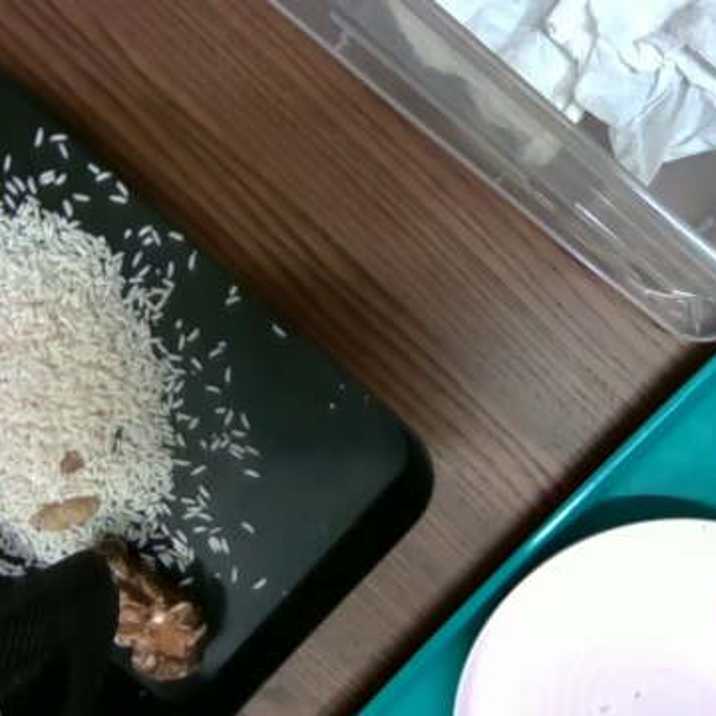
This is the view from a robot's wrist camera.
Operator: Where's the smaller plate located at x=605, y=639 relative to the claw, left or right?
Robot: The smaller plate located at x=605, y=639? right.
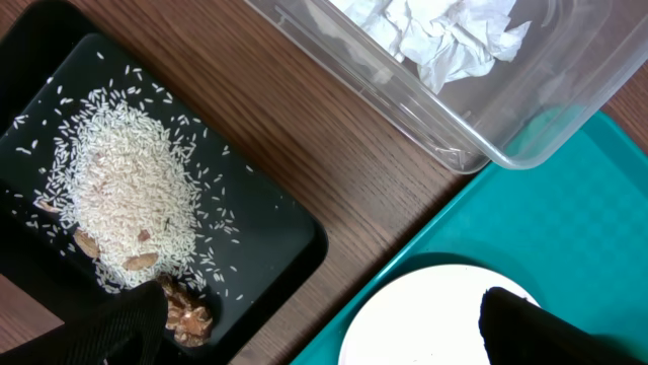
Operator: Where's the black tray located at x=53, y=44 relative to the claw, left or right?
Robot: The black tray located at x=53, y=44? left.
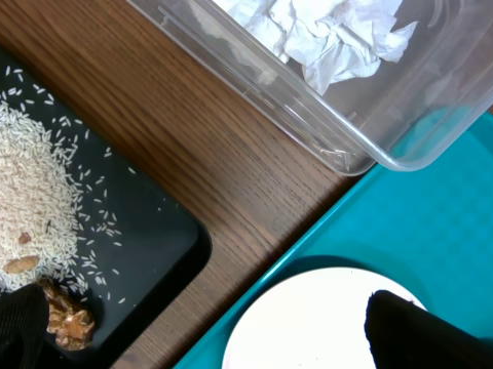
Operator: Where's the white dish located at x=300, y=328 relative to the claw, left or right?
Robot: The white dish located at x=300, y=328? right.
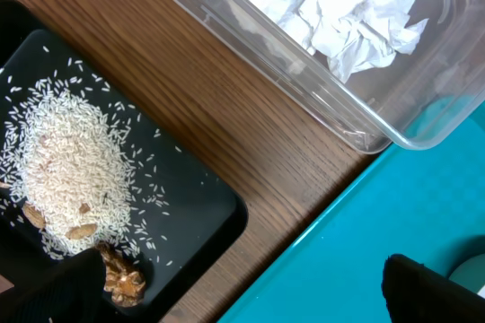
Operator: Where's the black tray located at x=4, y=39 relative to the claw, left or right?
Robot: The black tray located at x=4, y=39? left.
